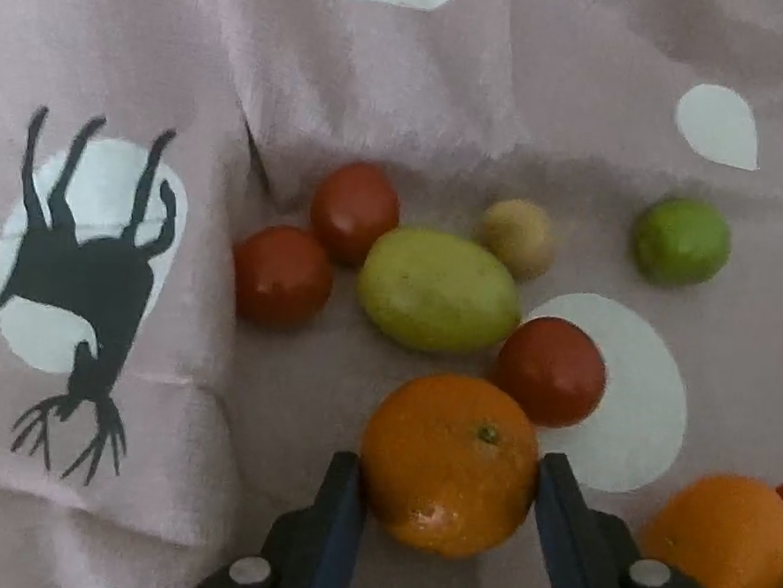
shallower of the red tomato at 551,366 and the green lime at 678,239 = red tomato
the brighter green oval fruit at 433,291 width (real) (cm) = 3.2
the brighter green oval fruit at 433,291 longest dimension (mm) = 45
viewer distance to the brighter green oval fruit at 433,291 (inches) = 5.5
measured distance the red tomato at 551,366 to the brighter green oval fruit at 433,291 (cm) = 3.8
